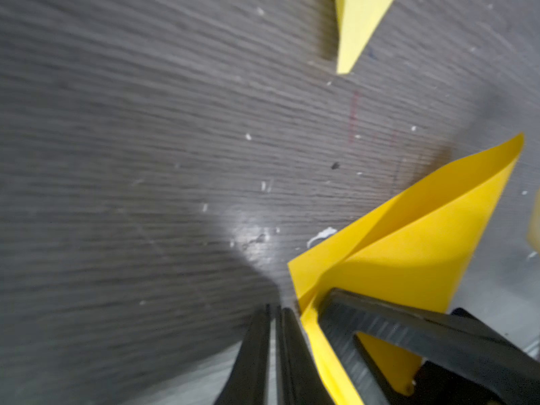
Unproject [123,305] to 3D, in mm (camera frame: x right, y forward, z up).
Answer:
(-45, 71, -30)

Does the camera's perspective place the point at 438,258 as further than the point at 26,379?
Yes

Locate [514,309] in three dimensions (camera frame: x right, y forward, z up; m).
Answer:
(0.295, 0.278, -0.121)

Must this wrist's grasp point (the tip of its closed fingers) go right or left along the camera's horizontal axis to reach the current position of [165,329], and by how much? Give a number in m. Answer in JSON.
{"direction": "left", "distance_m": 0.036}

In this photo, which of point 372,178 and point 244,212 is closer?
point 244,212

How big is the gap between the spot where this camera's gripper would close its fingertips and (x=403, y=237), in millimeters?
74

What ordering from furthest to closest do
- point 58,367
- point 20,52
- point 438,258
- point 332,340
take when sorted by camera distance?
point 438,258 → point 332,340 → point 58,367 → point 20,52

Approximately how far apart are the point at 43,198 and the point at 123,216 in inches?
0.67

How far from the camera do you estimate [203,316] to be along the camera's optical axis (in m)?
0.085

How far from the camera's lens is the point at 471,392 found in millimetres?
87

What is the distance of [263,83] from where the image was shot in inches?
2.75

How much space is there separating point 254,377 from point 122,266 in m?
0.048

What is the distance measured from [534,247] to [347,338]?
0.975 feet

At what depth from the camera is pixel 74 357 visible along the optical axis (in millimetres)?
68

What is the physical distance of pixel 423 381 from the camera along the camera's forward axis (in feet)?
0.335

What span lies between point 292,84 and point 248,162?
0.028 metres

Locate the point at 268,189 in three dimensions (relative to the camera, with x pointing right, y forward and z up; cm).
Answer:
(0.0, 8.2, 0.4)

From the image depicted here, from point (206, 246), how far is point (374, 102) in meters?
0.084

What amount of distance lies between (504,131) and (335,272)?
149 millimetres

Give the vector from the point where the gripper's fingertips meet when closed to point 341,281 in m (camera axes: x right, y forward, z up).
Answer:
(0.034, 0.011, 0.013)

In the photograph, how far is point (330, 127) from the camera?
0.086m

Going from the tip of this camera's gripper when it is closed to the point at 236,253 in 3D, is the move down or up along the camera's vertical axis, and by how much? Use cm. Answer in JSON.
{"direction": "up", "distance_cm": 3.0}

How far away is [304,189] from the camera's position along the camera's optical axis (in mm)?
89

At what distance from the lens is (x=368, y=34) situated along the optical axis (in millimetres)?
72

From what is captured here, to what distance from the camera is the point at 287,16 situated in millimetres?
67

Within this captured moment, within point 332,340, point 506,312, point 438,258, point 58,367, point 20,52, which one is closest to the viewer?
point 20,52
